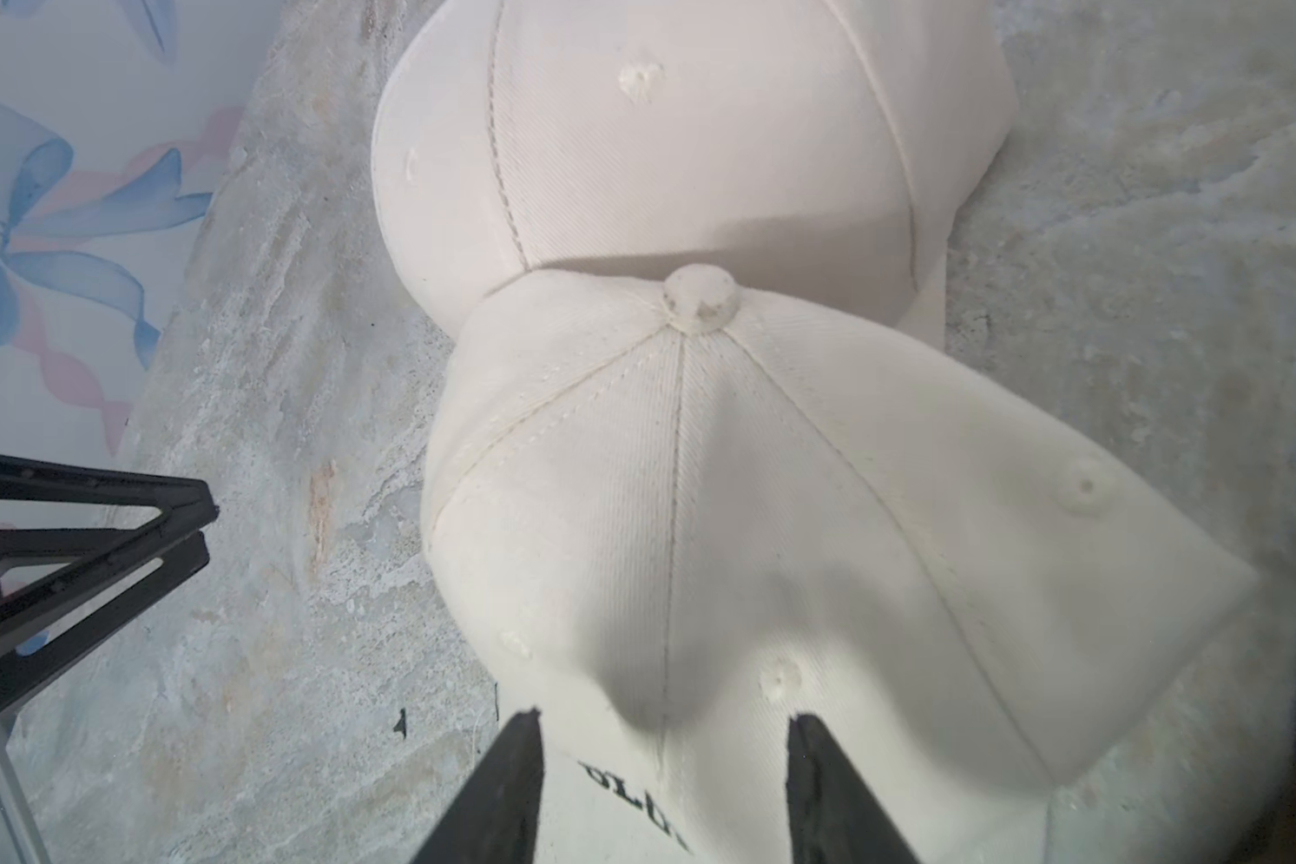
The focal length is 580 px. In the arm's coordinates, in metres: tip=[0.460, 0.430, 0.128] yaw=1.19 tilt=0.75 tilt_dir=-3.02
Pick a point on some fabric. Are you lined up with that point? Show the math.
Fabric: pixel (719, 80)
Spot straight below the gripper: (809, 635)
Gap right in the image ~ 0.006 m (measured in the arm's xy plane; from this camera angle, the point appears left of the landing spot)
Gap up in the image ~ 0.116 m
Image right, in the arm's axes = (cos(yaw), sin(yaw)) = (cos(1.19), sin(1.19)) = (0.372, 0.928)
Image up, in the arm's axes = (-sin(yaw), cos(yaw)) = (-0.928, 0.372)
Move = gap right * image right + gap up * image up = 0.006 * (0.372, 0.928) + 0.116 * (-0.928, 0.372) = (-0.105, 0.049) m
Target = tip + move = (0.460, 0.430) + (-0.105, 0.049) = (0.355, 0.479) m
Distance to move = sqrt((-0.105)**2 + 0.049**2) = 0.116 m
Lined up (within 0.02 m)? 0.116 >= 0.02, so no
